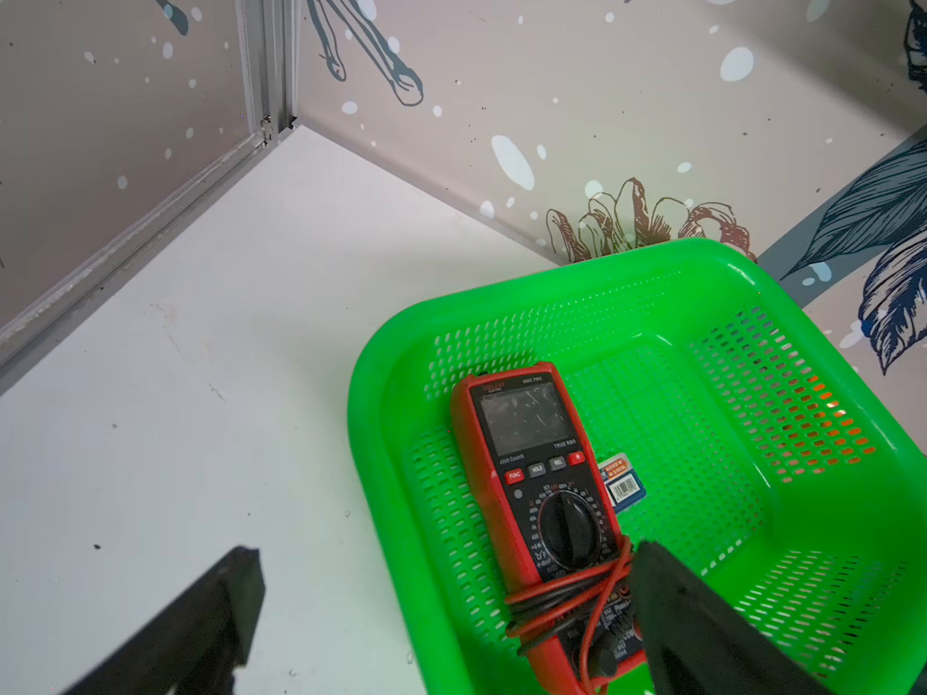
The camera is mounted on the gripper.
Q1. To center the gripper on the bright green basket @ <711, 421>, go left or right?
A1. right

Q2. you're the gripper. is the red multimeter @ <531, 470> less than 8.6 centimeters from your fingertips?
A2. no

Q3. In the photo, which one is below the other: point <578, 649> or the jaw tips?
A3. point <578, 649>

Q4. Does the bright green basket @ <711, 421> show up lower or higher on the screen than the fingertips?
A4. higher

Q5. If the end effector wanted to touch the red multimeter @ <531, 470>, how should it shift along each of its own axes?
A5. right 5.2 centimeters, then down 9.0 centimeters, then forward 12.0 centimeters

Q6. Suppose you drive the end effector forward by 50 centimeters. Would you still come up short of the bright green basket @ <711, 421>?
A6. no

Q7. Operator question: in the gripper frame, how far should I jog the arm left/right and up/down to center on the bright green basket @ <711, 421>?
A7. right 24.9 centimeters, then down 14.3 centimeters

